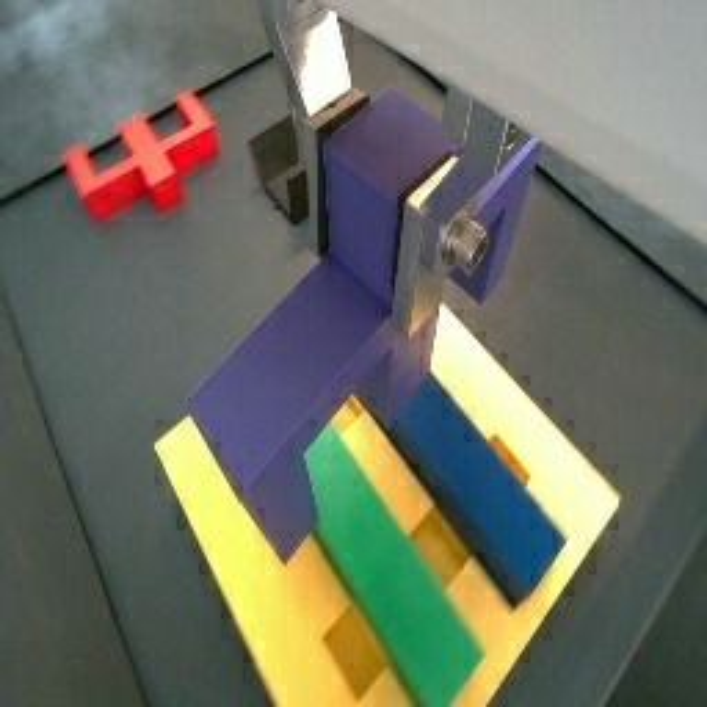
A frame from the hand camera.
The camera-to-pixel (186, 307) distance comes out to 42.7 cm.
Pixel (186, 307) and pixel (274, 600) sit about 24.9 cm from each other.
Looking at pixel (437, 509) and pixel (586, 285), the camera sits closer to pixel (437, 509).
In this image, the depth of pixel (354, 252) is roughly 15.3 cm.
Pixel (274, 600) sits 26.3 cm from the camera.
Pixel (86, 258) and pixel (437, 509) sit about 40.6 cm from each other.
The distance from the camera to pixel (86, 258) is 45.6 cm.
